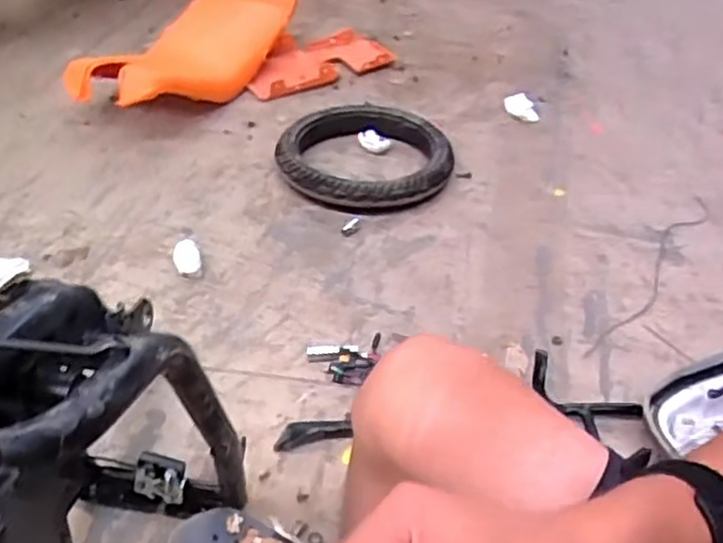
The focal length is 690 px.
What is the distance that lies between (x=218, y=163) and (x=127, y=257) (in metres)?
0.33

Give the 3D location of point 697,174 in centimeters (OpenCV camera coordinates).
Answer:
(72.9, -20.7, 155.9)

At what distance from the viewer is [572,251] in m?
1.31

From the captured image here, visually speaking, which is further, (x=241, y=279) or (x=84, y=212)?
(x=84, y=212)

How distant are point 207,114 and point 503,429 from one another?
134.3 centimetres

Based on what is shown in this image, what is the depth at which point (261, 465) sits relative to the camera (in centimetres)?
89.3

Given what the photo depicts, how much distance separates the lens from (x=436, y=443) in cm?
40.0

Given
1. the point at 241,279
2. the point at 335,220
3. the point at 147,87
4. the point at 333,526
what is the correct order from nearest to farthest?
the point at 333,526
the point at 241,279
the point at 335,220
the point at 147,87

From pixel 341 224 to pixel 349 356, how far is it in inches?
14.20

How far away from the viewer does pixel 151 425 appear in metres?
0.95

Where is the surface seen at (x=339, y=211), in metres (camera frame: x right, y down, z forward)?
(-0.044, -0.111, 1.331)

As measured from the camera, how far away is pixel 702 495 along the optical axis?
32.3 centimetres

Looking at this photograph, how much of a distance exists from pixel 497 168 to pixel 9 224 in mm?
976

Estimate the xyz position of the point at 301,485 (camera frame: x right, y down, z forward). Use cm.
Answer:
(-7.8, 27.7, 87.2)

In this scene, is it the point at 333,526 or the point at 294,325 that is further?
the point at 294,325

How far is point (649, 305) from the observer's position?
1.18m

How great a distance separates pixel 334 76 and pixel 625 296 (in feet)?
3.03

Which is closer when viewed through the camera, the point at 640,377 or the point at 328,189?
the point at 640,377

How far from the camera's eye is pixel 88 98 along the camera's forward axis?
1.53 metres

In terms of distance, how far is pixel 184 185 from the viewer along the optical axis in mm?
1383

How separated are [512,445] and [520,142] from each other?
4.315 ft

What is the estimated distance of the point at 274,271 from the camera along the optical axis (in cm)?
120.3

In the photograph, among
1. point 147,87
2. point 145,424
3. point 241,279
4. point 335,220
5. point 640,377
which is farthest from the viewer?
point 147,87
